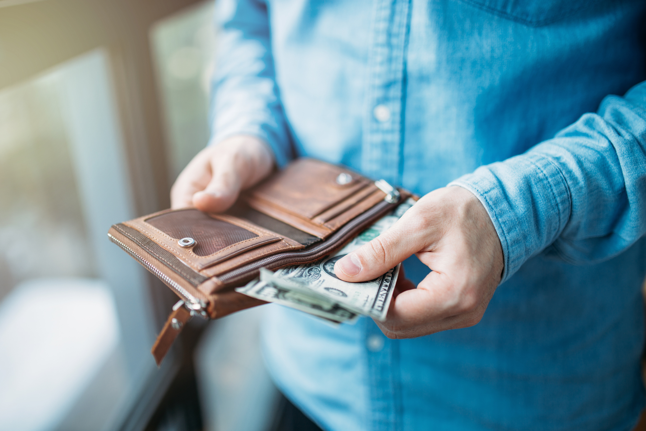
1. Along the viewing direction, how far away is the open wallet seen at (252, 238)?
12.0 inches
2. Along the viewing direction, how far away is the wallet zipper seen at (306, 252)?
12.2 inches
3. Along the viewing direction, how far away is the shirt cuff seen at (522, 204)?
11.0 inches
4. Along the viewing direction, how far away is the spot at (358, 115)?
14.1 inches
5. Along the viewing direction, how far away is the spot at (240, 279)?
10.6 inches
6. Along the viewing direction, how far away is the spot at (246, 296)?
10.6 inches
